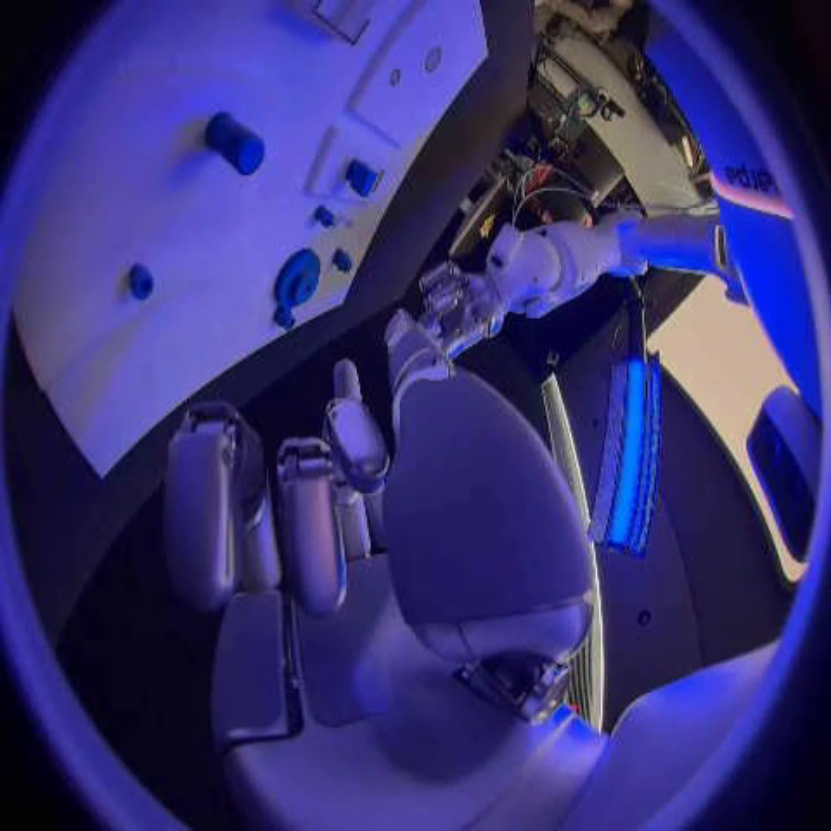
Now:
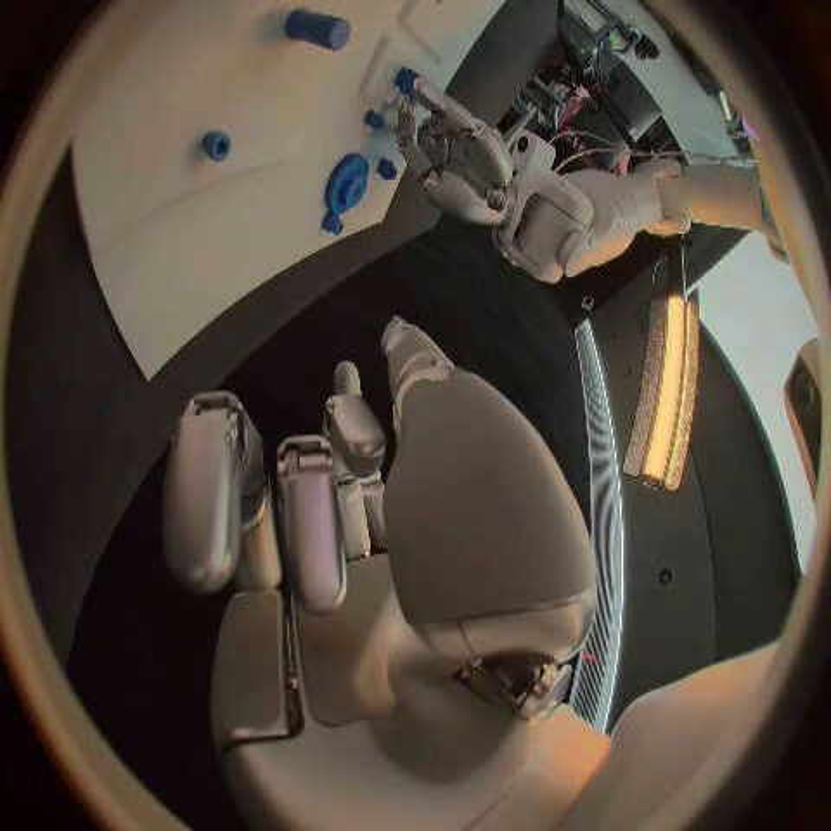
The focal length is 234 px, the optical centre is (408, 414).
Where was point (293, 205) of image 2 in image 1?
[240, 307]
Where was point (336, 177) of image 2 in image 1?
[285, 275]
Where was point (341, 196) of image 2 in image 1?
[292, 292]
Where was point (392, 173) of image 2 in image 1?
[347, 264]
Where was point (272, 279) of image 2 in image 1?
[224, 374]
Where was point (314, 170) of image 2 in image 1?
[260, 272]
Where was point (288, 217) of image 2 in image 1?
[235, 319]
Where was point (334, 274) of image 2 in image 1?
[292, 358]
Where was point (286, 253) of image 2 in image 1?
[236, 351]
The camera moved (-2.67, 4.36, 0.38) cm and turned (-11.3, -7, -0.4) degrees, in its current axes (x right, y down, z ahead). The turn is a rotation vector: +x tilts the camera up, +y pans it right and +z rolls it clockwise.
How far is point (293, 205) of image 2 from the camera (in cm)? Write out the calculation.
Same point in image 1: (240, 307)
Lens distortion: too large to triangulate
Depth ≈ 17.4 cm
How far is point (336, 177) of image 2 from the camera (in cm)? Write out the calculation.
Same point in image 1: (285, 275)
Lens distortion: too large to triangulate
Depth ≈ 18.6 cm
